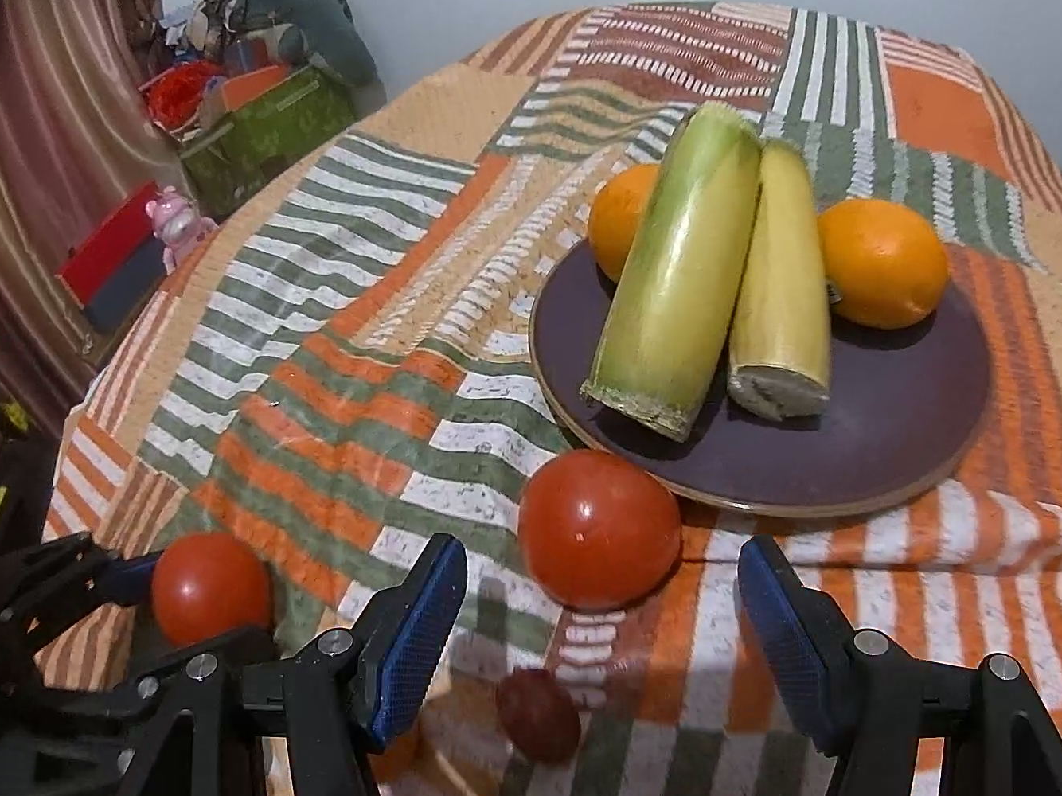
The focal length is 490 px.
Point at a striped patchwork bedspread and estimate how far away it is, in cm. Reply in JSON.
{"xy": [328, 390], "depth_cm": 21.7}
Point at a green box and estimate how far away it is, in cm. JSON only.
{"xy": [266, 135], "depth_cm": 93.5}
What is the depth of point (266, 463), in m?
0.187
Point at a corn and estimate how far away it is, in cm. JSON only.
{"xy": [660, 347], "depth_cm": 13.9}
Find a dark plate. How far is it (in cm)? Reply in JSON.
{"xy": [899, 423], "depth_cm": 15.1}
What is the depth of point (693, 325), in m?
0.140
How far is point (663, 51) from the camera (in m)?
0.344
